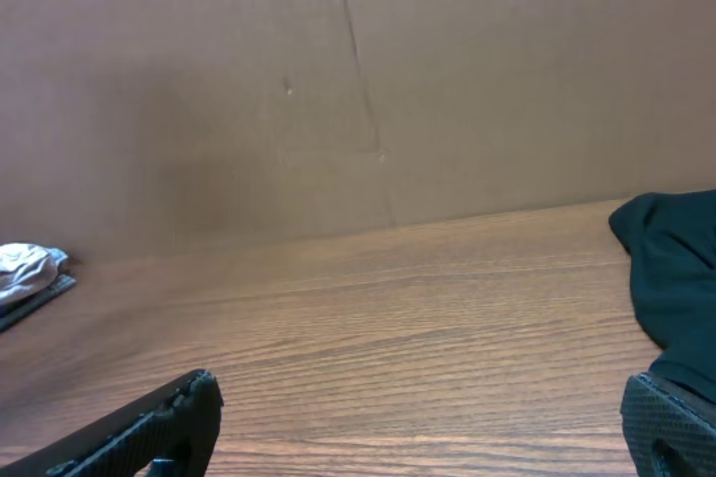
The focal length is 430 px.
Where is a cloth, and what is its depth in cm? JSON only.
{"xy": [31, 263], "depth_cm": 60.1}
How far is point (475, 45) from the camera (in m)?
0.521
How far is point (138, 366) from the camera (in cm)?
44.6
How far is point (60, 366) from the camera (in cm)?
47.3
